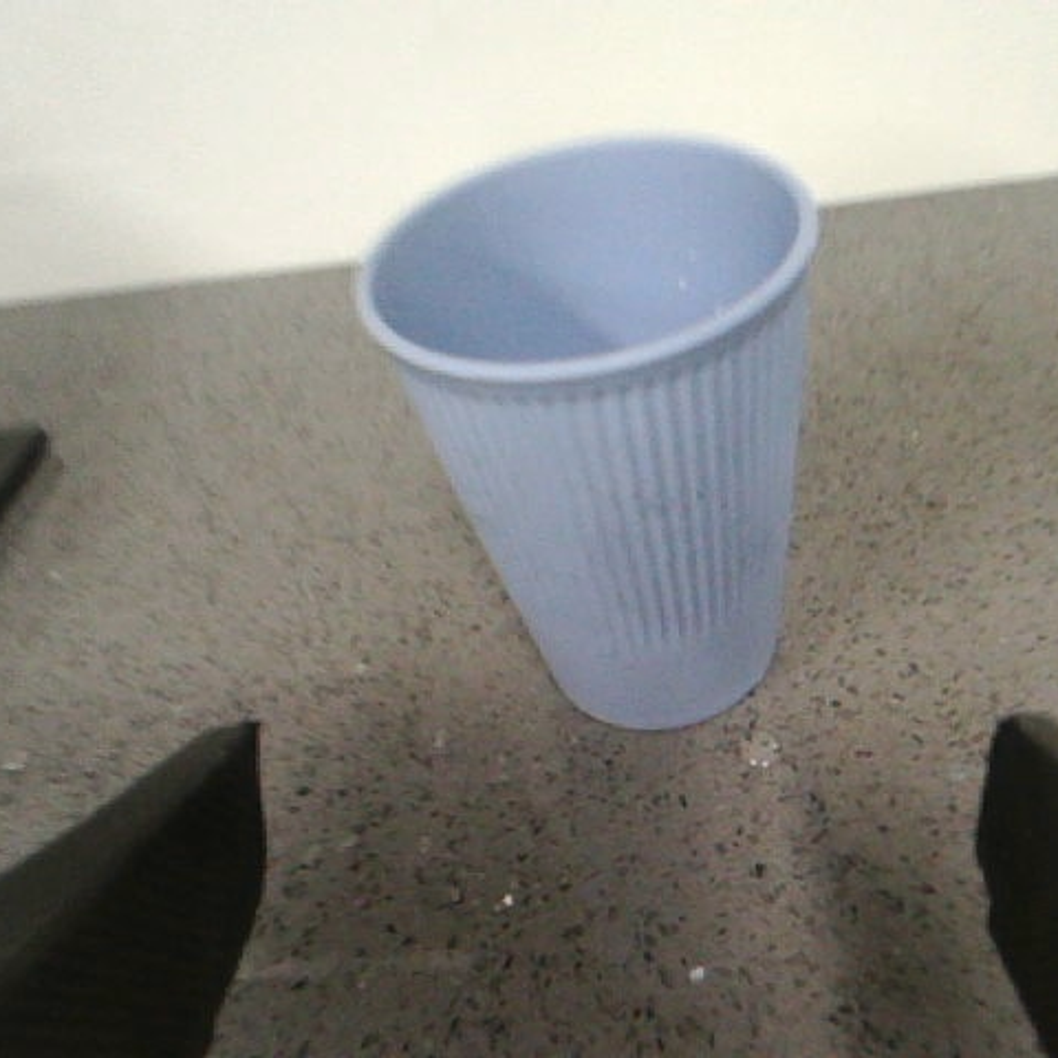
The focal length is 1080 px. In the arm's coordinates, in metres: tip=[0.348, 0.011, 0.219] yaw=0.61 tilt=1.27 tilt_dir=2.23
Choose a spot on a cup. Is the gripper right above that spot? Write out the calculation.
Cup: pixel (602, 441)
Going straight down, the gripper lands: below the picture
Gap right in the picture ≈ -0.004 m
Gap up in the picture ≈ 0.069 m
Picture right, in the arm's axes = (cos(yaw), sin(yaw)) = (cos(0.61), sin(0.61)) = (0.820, 0.573)
Picture up, in the arm's axes = (-sin(yaw), cos(yaw)) = (-0.573, 0.820)
Move = gap right × picture right + gap up × picture up = -0.004 × (0.820, 0.573) + 0.069 × (-0.573, 0.820) = (-0.043, 0.054) m
Target = tip + move = (0.348, 0.011) + (-0.043, 0.054) = (0.305, 0.065) m
Distance to move = √((-0.043)² + 0.054²) = 0.069 m
Lined up (within 0.02 m)? 0.069 ≥ 0.02, so no
